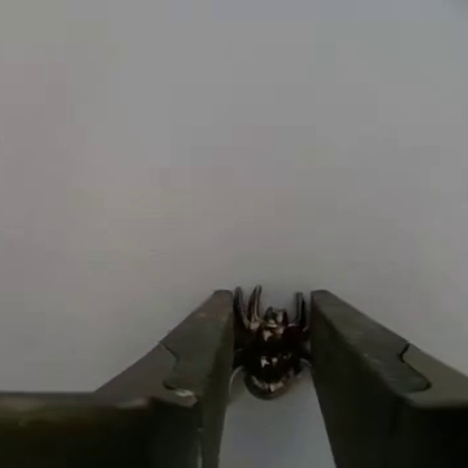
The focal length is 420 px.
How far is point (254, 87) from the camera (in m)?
0.113
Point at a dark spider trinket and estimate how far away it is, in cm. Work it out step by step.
Position in the image: (267, 350)
Edges: (271, 307), (273, 396)
Span in pixels = sqrt((273 - 271)^2 + (396 - 307)^2) = 89 px
Physical span: about 2.1 cm
Depth = focal length * physical span / span in pixels = 420 * 2.1 / 89 = 9.9 cm
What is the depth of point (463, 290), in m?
0.104
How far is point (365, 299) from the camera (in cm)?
10.5
